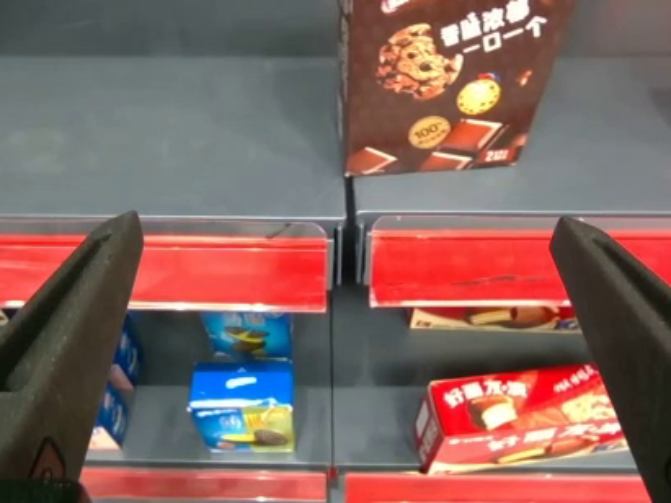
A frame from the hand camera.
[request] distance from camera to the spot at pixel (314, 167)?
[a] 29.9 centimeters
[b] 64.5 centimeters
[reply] a
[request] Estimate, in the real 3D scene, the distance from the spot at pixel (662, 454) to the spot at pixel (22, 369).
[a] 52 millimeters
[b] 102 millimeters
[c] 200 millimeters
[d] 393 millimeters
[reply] b
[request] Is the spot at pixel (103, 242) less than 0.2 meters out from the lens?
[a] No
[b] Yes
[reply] b
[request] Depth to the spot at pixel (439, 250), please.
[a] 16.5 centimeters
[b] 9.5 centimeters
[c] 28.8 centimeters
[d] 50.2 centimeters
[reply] c
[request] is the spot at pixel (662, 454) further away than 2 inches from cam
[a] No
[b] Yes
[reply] b
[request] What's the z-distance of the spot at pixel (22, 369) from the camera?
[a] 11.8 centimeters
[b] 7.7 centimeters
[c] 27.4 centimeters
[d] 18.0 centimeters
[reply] b
